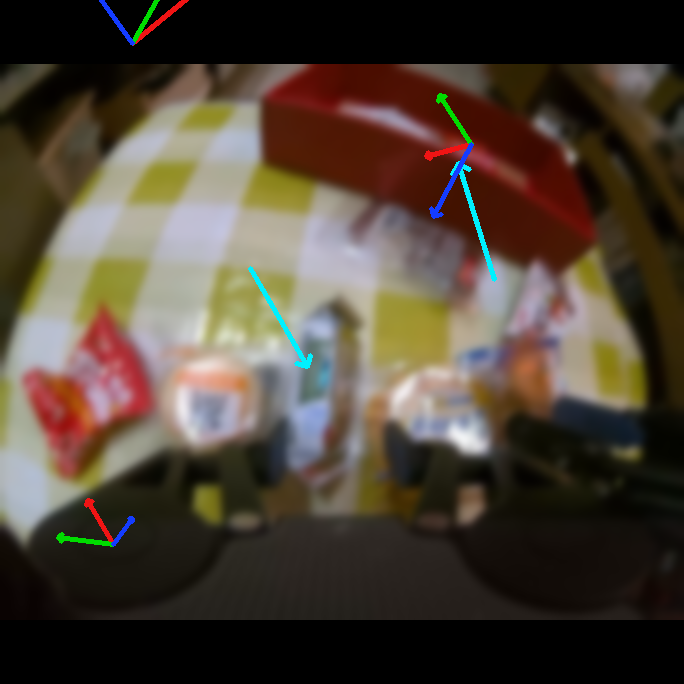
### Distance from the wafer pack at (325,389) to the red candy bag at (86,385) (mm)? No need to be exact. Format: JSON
{"estimate_mm": 151}

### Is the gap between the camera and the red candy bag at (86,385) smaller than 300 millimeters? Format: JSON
{"estimate": true}

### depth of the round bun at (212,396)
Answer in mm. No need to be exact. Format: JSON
{"estimate_mm": 138}

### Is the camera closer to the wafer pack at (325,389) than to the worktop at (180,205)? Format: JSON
{"estimate": true}

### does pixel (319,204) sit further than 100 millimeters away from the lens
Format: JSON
{"estimate": true}

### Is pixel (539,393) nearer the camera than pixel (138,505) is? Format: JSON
{"estimate": false}

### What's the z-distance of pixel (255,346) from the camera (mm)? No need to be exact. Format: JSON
{"estimate_mm": 192}

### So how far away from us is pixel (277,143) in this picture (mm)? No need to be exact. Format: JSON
{"estimate_mm": 211}

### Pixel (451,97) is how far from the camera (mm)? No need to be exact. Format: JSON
{"estimate_mm": 258}

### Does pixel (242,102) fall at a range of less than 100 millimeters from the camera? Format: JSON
{"estimate": false}

